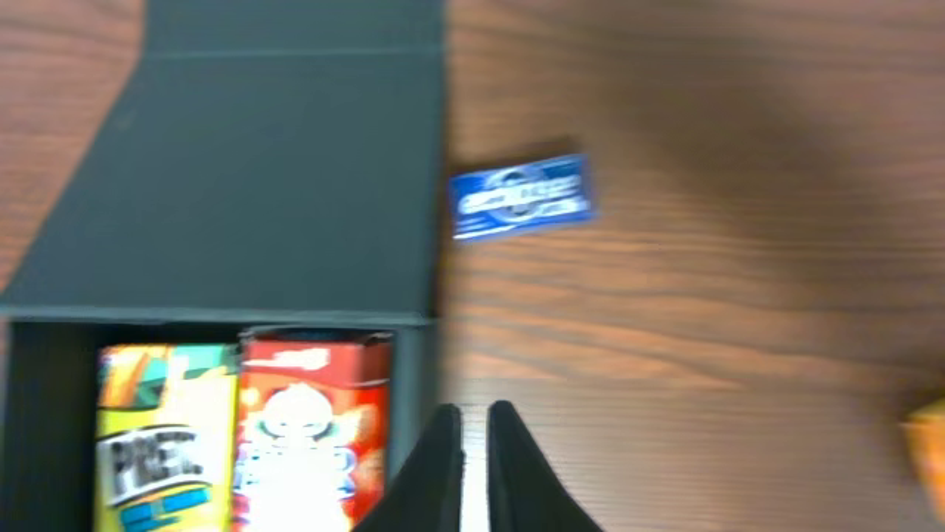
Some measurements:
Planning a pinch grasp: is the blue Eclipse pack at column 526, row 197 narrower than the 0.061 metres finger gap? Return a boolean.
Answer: True
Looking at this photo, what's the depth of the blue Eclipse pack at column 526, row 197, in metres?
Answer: About 0.270 metres.
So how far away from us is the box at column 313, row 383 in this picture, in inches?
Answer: About 9.6 inches.
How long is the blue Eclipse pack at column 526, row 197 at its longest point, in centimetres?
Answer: About 7.7 centimetres.
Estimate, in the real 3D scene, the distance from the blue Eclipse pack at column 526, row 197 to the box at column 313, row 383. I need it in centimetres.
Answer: About 15.1 centimetres.
